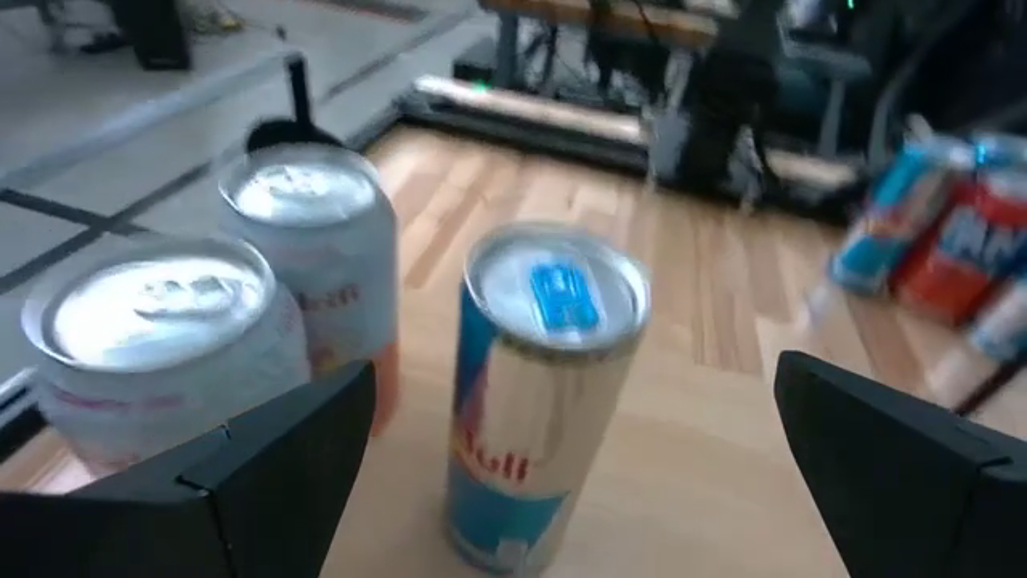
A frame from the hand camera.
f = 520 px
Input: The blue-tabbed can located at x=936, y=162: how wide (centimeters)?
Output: 5.0
